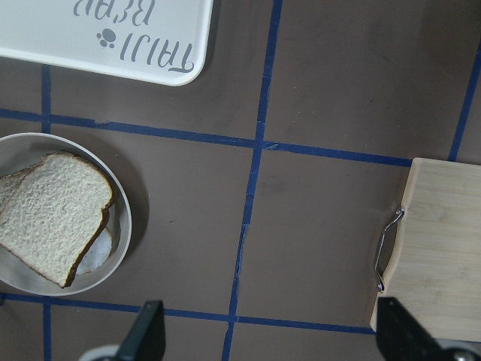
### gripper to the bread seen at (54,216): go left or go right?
left

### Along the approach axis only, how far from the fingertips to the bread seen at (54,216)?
about 0.239 metres

